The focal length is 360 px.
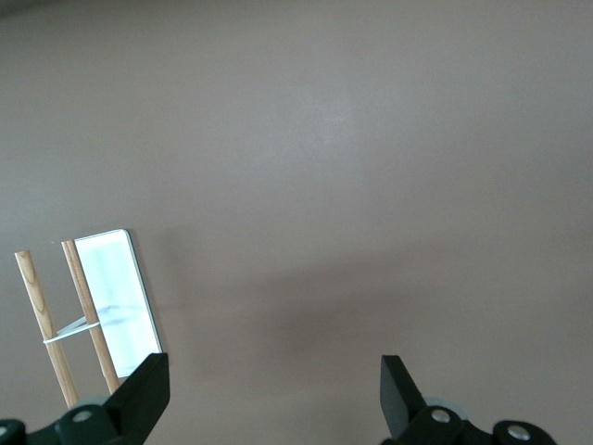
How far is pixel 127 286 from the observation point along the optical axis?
1.911 ft

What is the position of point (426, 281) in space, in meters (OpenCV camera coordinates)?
(0.195, 0.084, 0.549)

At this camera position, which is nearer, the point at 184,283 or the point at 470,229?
the point at 470,229

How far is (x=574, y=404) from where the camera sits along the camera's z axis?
55.6 cm

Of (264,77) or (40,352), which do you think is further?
(40,352)

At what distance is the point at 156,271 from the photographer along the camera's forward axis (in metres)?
0.576

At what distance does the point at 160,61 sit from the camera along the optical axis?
0.535 m

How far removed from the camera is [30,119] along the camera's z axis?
1.837 feet

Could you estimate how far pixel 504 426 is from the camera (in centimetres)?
9.8

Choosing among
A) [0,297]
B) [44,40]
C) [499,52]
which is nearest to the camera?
[499,52]

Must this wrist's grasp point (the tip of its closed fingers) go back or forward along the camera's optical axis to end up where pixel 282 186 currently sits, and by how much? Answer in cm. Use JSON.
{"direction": "forward", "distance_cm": 38.2}

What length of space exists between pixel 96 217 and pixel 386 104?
19.03 inches

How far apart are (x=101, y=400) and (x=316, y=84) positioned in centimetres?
62.1

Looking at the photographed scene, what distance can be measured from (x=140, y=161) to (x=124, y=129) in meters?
0.055

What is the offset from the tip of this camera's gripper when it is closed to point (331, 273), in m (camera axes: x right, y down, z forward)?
(0.060, 0.011, 0.393)

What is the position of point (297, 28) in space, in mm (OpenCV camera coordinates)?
(-2, -286, 516)

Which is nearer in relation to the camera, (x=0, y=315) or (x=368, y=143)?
(x=368, y=143)

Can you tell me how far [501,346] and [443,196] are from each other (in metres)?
0.253

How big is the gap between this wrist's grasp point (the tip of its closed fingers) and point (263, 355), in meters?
0.445

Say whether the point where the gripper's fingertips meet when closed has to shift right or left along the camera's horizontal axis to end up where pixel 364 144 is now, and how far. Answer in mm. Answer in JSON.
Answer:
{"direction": "right", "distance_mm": 106}

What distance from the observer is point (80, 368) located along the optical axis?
23.94 inches

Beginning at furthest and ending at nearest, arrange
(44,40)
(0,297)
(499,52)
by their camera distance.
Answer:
1. (0,297)
2. (44,40)
3. (499,52)

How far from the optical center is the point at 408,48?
1.669ft

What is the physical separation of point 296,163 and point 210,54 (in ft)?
0.674

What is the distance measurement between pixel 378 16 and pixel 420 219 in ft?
0.976

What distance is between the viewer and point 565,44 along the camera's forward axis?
1.621 ft

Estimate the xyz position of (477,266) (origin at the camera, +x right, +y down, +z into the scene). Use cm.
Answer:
(27.0, 6.0, 54.0)
